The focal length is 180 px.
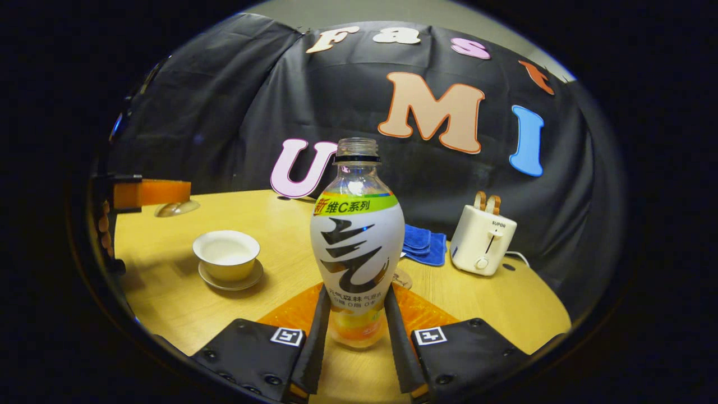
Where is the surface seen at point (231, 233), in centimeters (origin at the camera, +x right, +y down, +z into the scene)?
(-18.2, 4.3, 20.6)

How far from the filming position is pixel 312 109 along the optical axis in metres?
0.73

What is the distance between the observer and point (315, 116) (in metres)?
0.73

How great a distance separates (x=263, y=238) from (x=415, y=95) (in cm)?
71.7

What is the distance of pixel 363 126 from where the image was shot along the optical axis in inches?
25.37

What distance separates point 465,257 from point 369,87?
75.9 centimetres

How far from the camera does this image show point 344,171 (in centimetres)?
9.8

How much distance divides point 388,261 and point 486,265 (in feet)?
1.19

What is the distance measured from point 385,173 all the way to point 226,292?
0.62 m

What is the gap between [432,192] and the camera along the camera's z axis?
1.929 feet

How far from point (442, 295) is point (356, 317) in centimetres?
22.6

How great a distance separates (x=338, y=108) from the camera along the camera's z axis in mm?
672

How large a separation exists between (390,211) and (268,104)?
1.21m

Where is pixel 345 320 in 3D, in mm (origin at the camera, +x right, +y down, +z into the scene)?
(-10, 93, 106)

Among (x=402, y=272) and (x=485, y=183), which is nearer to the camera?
(x=402, y=272)

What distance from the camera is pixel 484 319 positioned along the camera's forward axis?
0.573 feet

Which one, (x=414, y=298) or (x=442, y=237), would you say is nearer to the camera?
(x=414, y=298)

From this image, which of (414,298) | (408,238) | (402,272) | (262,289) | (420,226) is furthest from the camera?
(420,226)

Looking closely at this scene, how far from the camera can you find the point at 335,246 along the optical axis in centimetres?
8.1

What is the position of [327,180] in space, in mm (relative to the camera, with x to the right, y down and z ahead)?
(-139, -130, 757)

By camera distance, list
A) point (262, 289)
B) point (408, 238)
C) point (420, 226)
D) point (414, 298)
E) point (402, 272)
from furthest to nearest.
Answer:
point (420, 226) → point (408, 238) → point (402, 272) → point (262, 289) → point (414, 298)

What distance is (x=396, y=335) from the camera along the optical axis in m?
0.07

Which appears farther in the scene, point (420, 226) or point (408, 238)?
point (420, 226)
